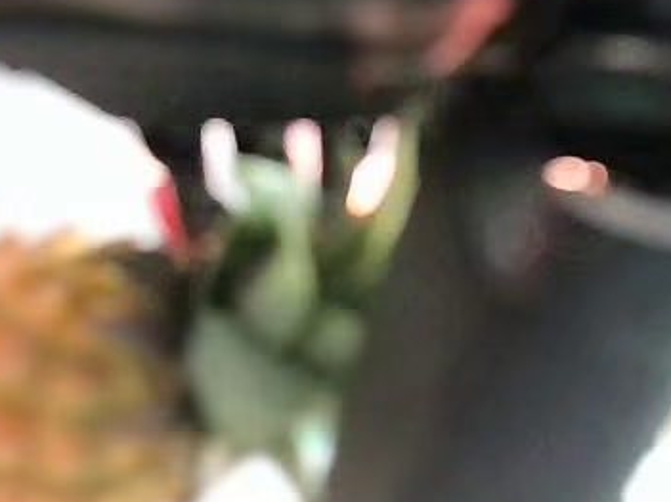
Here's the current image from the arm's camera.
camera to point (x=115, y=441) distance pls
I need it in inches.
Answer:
5 inches
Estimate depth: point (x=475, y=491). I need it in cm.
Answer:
6 centimetres
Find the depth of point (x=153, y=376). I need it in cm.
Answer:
12 centimetres
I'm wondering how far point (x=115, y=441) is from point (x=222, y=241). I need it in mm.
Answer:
48 millimetres
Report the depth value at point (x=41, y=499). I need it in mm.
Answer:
118 millimetres
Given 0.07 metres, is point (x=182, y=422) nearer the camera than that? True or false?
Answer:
false
